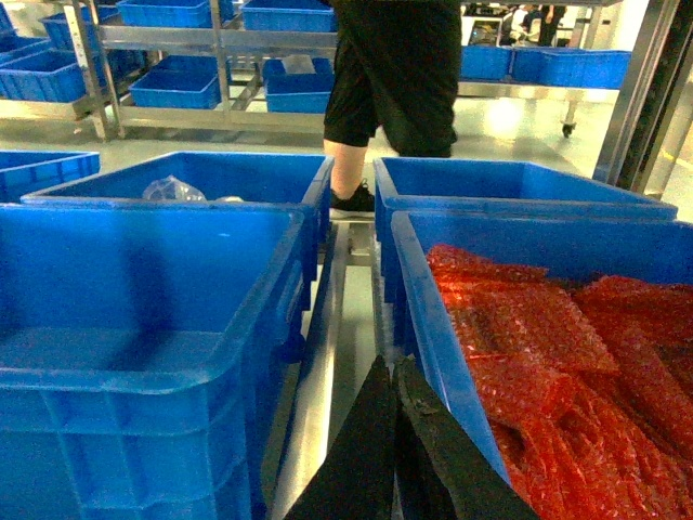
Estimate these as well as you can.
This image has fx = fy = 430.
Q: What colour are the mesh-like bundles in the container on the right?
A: Red-orange
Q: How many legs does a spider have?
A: A spider has eight legs.
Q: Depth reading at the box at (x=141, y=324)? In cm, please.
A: 53.1 centimeters.
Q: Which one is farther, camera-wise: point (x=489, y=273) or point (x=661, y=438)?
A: Point (x=489, y=273).
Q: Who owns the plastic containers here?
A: The photo doesn't show who owns them, so I can't tell.
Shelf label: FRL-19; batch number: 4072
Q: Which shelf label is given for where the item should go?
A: FRL-19
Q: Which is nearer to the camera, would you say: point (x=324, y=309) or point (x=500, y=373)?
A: Point (x=500, y=373).
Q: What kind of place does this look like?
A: It looks like an indoor storage or work area with metal racks in the background.
